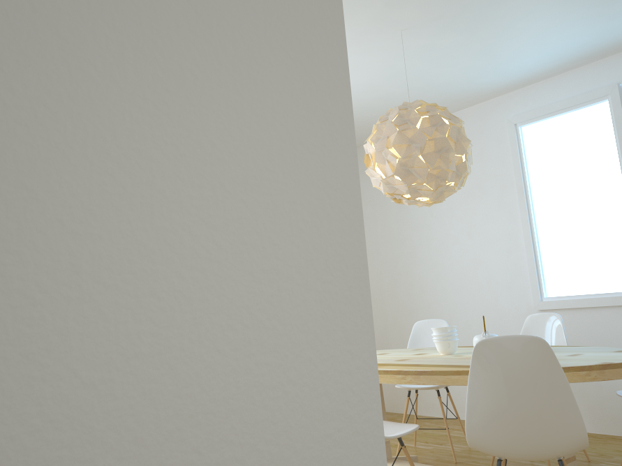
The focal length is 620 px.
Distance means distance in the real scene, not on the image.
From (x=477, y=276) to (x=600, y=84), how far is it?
73.0 inches

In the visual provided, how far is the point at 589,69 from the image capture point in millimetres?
4595

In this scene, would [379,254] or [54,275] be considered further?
[379,254]

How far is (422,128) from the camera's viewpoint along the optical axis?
11.1 ft

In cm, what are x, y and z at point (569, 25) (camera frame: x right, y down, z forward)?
(166, -133, 388)

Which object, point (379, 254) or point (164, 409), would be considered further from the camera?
point (379, 254)

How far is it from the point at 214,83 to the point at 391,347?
5.98m

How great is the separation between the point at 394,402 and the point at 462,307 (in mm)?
1286

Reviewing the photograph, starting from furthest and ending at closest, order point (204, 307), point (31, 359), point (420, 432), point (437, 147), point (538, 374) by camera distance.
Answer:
point (420, 432) > point (437, 147) > point (538, 374) > point (204, 307) > point (31, 359)

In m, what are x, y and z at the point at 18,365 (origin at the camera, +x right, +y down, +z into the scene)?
(-0.13, 0.06, 0.28)

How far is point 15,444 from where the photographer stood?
274 mm

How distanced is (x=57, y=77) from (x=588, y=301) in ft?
15.8

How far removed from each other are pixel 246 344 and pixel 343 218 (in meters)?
0.11

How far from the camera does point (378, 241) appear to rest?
6.32 metres

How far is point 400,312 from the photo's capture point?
19.9 feet

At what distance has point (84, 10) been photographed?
0.32 metres

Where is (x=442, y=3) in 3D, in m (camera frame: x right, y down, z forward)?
(0.75, -1.31, 3.45)

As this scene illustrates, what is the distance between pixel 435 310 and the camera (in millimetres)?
5740

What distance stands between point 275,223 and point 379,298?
236 inches

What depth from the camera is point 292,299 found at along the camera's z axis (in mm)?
380

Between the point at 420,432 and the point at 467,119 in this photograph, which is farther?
the point at 467,119

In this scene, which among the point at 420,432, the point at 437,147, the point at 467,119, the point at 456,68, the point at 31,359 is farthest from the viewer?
the point at 467,119

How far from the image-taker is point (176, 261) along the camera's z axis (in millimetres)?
334
